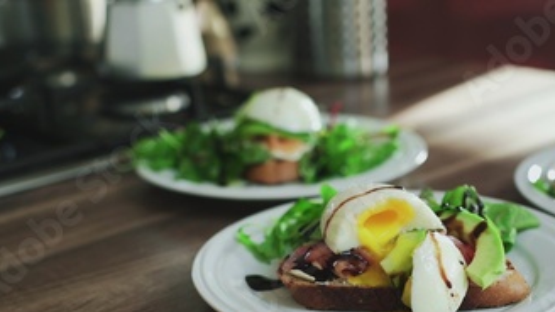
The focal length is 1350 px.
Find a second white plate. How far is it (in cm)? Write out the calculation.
Pixel: (288, 192)
Edges: (139, 175), (427, 151)
Apparent size = sqrt((427 - 139)^2 + (175 - 151)^2) = 289 px
Physical size: about 23.3 cm
Depth = focal length * physical size / apparent size = 1350 * 23.3 / 289 = 108.8 cm
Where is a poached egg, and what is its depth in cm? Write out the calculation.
Pixel: (379, 238)
Edges: (340, 192), (461, 302)
Apparent size = sqrt((461 - 340)^2 + (302 - 192)^2) = 164 px
Physical size: about 10.0 cm
Depth = focal length * physical size / apparent size = 1350 * 10.0 / 164 = 82.3 cm
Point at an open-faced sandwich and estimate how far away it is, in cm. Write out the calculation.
Pixel: (405, 255)
Edges: (246, 245), (537, 224)
Apparent size = sqrt((537 - 246)^2 + (245 - 224)^2) = 292 px
Physical size: about 17.7 cm
Depth = focal length * physical size / apparent size = 1350 * 17.7 / 292 = 81.8 cm
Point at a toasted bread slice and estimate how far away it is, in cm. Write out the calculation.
Pixel: (386, 295)
Edges: (285, 285), (528, 292)
Apparent size = sqrt((528 - 285)^2 + (292 - 285)^2) = 243 px
Physical size: about 14.7 cm
Depth = focal length * physical size / apparent size = 1350 * 14.7 / 243 = 81.7 cm
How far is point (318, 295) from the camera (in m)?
0.820
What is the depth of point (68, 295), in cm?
90.4
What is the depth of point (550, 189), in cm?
99.1
